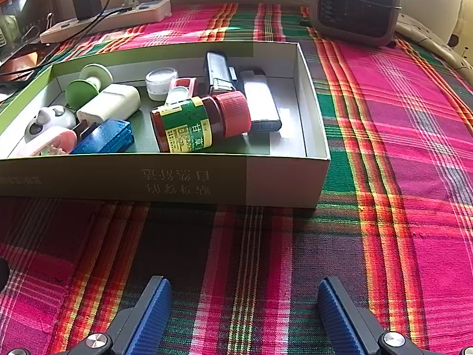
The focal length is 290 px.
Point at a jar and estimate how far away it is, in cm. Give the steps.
Position in the image: (190, 125)
Endpoints: (154, 134), (248, 109)
Size in pixels = √((248 − 154)² + (134 − 109)²) = 97 px
Real size ≈ 5.5 cm
Depth = focal length × real size / size in pixels = 290 × 5.5 / 97 = 16.4 cm
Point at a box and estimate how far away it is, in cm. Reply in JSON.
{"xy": [281, 170], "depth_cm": 12.8}
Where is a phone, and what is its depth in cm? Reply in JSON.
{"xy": [31, 54], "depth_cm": 31.5}
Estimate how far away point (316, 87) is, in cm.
23.2
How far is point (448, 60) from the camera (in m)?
0.325
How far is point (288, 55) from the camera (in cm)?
21.6
